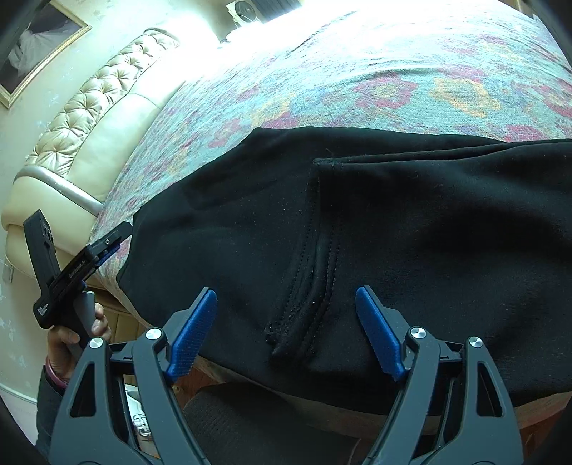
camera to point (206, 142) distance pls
I'd say 347 mm.
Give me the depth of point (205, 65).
It's roughly 1010 mm from the lens.
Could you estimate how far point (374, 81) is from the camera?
The depth is 202 mm.
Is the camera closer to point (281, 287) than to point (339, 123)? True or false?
true
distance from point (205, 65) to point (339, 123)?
Somewhere around 1348 mm.
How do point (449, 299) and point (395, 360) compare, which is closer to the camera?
Point (395, 360) is closer.
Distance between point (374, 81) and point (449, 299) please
244 mm
